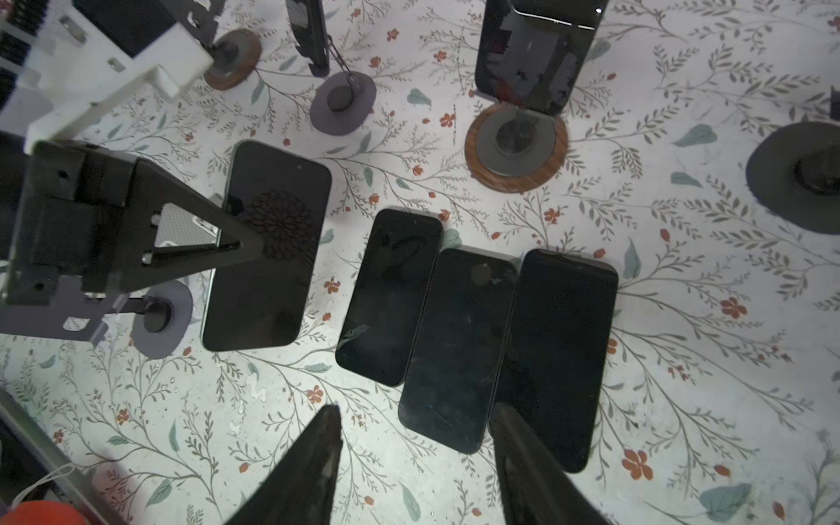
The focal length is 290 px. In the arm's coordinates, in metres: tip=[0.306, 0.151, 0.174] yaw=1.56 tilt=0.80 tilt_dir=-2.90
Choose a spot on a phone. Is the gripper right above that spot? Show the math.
Phone: at (561, 318)
Spot straight below the gripper: (462, 379)
Offset right in the image: about 0.080 m
Offset up in the image: about 0.043 m
Image right, in the arm's axes = (cos(yaw), sin(yaw)) = (cos(1.56), sin(1.56)) = (0.011, 1.000)
Image up, in the arm's axes = (-sin(yaw), cos(yaw)) = (-1.000, 0.011)
Move = offset right * image right + offset up * image up = 0.080 * (0.011, 1.000) + 0.043 * (-1.000, 0.011) = (-0.042, 0.080) m
Goal = tip + move = (0.306, 0.151) + (-0.042, 0.080) = (0.264, 0.231) m
Distance to move = sqrt((-0.042)^2 + 0.080^2) = 0.090 m
Lined up (within 0.02 m)? 0.090 >= 0.02, so no
